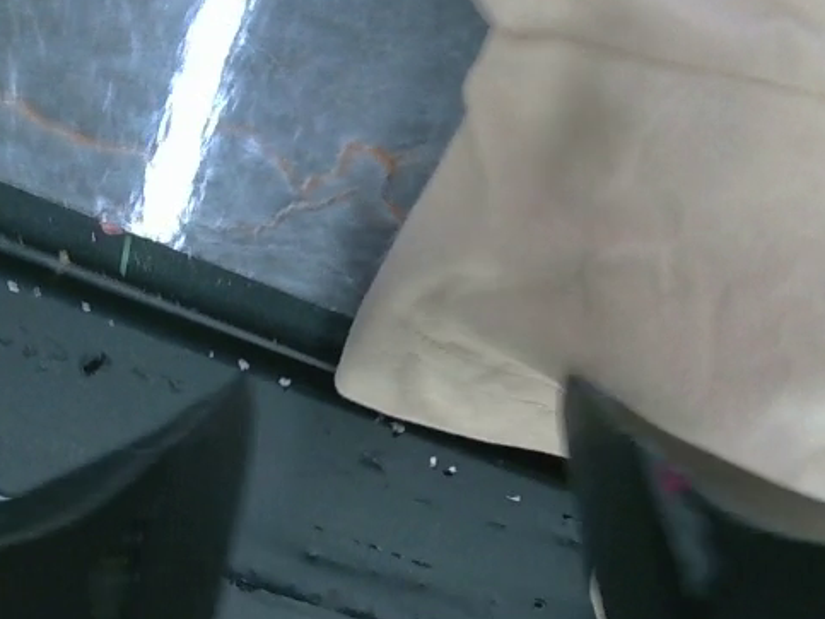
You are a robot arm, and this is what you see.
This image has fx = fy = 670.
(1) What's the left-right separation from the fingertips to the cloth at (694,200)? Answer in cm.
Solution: 6.9cm to the right, approximately.
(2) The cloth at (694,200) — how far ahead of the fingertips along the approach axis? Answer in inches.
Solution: I'd say 1.6in.
